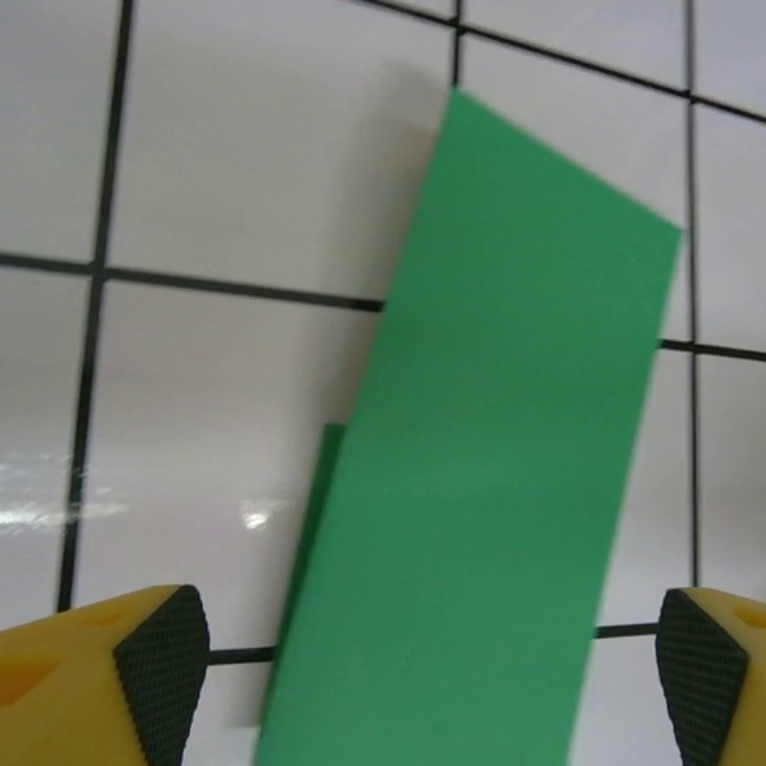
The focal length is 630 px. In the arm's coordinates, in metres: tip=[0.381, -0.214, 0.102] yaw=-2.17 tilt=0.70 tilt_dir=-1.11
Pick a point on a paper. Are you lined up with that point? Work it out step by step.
Paper: at (474, 477)
Going straight down, the gripper lands at: (306, 549)
Offset right in the picture ≈ 0.052 m
Offset up in the picture ≈ 0.020 m
Picture right, in the arm's axes = (cos(yaw), sin(yaw)) = (cos(-2.17), sin(-2.17)) = (-0.564, -0.826)
Picture up, in the arm's axes = (-sin(yaw), cos(yaw)) = (0.826, -0.564)
Move = offset right × picture right + offset up × picture up = 0.052 × (-0.564, -0.826) + 0.020 × (0.826, -0.564) = (-0.013, -0.054) m
Goal = tip + move = (0.381, -0.214) + (-0.013, -0.054) = (0.368, -0.268) m
Distance to move = √((-0.013)² + (-0.054)²) = 0.056 m
Lined up (within 0.02 m)? 0.056 ≥ 0.02, so no
